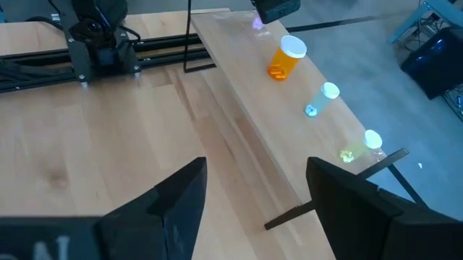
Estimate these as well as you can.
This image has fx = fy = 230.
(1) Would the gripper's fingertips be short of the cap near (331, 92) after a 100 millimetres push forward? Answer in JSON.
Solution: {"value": true}
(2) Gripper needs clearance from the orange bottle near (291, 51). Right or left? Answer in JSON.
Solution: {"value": "left"}
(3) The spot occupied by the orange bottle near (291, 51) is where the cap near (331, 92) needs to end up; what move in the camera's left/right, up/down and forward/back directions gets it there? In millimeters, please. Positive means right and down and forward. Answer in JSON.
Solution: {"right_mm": -56, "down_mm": -68, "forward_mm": 18}
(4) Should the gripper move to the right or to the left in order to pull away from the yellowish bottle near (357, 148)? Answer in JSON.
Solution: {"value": "left"}
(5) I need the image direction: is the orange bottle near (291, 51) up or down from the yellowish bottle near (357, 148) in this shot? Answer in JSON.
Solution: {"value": "up"}
